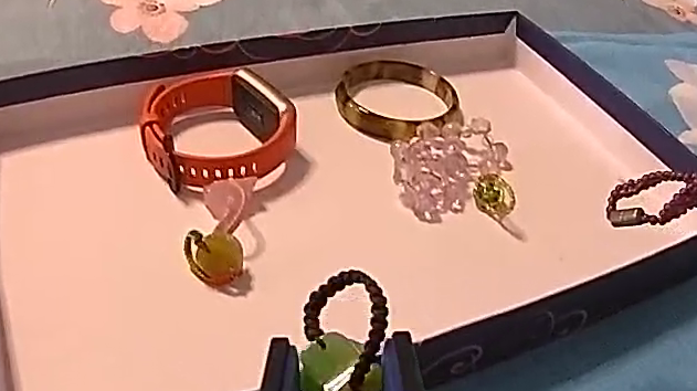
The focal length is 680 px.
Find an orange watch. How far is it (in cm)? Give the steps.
Location: (263, 112)
Opposite edges: (141, 141), (294, 114)
Apparent span = √((294 − 141)² + (141 − 114)²) = 155 px
Physical span ≈ 6.5 cm
Depth = focal length × physical span / apparent span = 680 × 6.5 / 155 = 28.5 cm
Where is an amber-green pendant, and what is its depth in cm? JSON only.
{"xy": [325, 366], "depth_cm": 12.7}
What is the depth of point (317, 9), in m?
0.574
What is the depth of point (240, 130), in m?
0.315
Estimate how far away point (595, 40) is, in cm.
42.1
